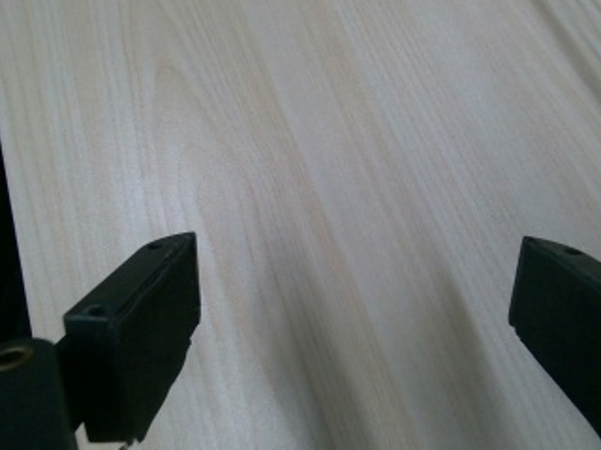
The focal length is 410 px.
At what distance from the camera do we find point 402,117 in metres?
0.143

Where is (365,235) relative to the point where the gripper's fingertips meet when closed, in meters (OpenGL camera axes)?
(0.009, 0.003, -0.023)

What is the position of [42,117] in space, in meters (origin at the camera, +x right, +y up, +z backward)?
(-0.102, 0.043, -0.164)

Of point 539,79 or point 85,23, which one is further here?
point 85,23

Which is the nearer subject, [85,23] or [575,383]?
[575,383]

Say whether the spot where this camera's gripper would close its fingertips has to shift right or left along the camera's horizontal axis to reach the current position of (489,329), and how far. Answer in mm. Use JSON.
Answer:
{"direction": "right", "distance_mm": 45}

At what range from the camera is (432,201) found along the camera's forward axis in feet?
0.441

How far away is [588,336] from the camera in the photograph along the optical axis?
0.228 ft

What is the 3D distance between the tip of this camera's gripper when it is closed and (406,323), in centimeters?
3.5

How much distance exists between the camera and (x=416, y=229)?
0.436 feet

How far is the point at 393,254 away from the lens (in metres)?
0.132

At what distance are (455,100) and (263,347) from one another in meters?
0.107

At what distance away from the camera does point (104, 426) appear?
0.066 metres

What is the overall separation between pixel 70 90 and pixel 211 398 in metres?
0.131

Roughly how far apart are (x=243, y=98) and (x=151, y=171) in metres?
0.043

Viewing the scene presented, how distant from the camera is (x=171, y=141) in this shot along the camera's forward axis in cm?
15.3

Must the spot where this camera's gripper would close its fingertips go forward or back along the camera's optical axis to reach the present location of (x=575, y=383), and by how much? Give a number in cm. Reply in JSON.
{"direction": "back", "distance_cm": 3.9}

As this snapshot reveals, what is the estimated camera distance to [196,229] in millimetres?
143

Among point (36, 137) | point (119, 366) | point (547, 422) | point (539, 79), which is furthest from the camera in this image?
point (36, 137)

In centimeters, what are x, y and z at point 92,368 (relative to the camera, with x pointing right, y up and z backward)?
(-3.2, -2.2, -6.3)

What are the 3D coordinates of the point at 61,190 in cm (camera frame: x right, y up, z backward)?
(-8.9, 1.3, -15.4)

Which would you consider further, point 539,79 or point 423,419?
point 539,79

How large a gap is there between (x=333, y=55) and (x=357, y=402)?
122 mm

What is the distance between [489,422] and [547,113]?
0.336 feet

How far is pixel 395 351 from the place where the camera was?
0.125 meters

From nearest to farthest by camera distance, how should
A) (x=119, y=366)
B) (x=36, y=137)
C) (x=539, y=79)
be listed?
(x=119, y=366), (x=539, y=79), (x=36, y=137)

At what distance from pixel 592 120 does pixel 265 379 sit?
13.8 centimetres
